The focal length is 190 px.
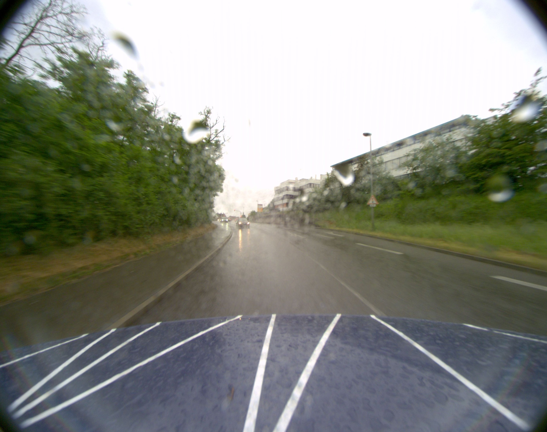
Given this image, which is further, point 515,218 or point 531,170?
point 531,170

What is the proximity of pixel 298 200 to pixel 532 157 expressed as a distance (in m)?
29.8

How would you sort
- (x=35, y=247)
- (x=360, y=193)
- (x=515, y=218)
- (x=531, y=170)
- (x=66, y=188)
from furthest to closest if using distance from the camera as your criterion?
(x=360, y=193), (x=531, y=170), (x=515, y=218), (x=66, y=188), (x=35, y=247)

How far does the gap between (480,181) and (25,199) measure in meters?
23.4

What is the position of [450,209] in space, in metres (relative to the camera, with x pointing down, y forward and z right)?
(-0.52, 12.24, 11.18)

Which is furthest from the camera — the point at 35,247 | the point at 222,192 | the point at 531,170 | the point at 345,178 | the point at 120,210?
the point at 222,192

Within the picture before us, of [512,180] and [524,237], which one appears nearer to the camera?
[524,237]

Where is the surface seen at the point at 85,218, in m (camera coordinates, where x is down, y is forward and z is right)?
(0.00, 5.40, -5.32)

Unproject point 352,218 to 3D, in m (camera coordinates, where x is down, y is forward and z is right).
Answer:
(0.06, 21.10, 8.53)

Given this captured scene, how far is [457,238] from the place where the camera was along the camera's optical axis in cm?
814

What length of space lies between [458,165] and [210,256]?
20216 millimetres

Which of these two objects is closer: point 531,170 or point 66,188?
point 66,188

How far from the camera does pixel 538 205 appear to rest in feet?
33.9

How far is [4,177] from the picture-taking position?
385 centimetres

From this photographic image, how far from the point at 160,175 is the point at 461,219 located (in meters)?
19.4

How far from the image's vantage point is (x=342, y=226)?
20.7m

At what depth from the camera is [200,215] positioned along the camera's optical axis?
16628 millimetres

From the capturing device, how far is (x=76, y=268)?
4900mm

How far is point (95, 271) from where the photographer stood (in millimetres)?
5146

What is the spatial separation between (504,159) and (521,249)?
519 inches

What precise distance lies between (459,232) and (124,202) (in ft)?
45.2

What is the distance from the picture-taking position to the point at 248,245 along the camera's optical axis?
11.6 meters

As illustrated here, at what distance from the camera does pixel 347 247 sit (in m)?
9.79
